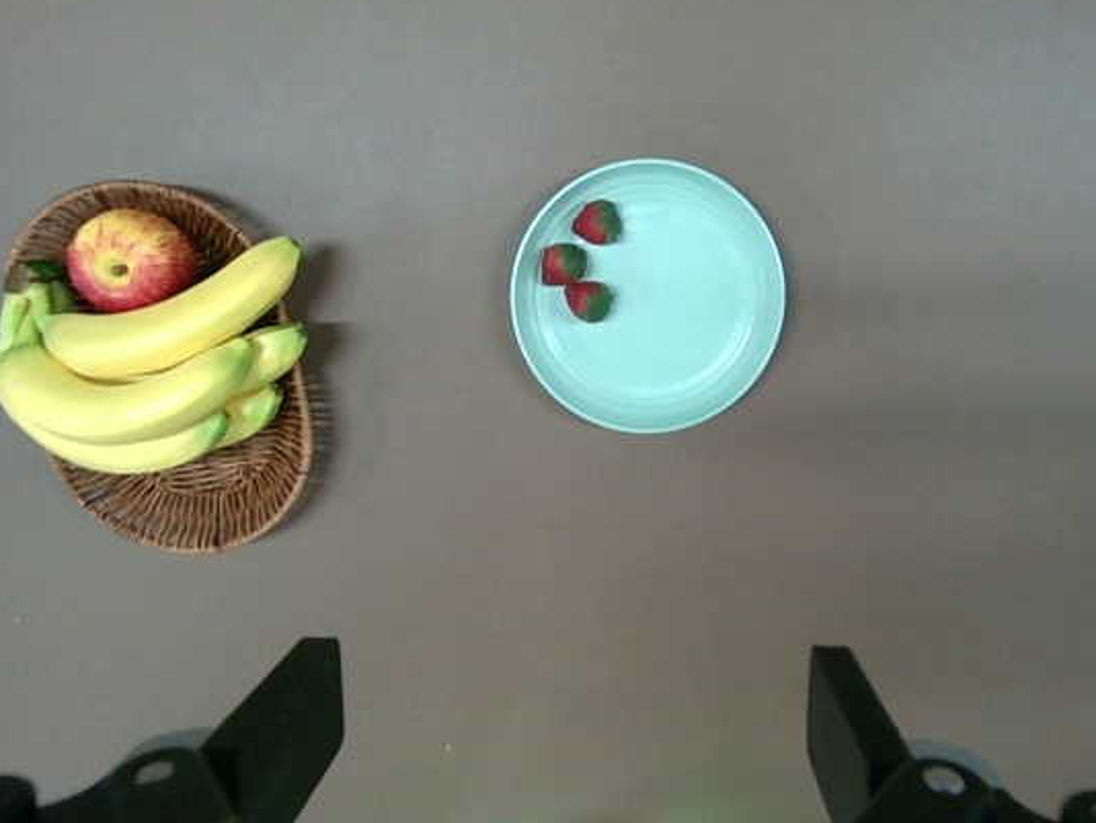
Query: Set the gripper width for the plate at <684, 331>: how wide is it?
Result: Around 7.9 inches across.
Query: Estimate the camera's range to the plate at <684, 331>.
Result: Somewhere near 23.7 inches.
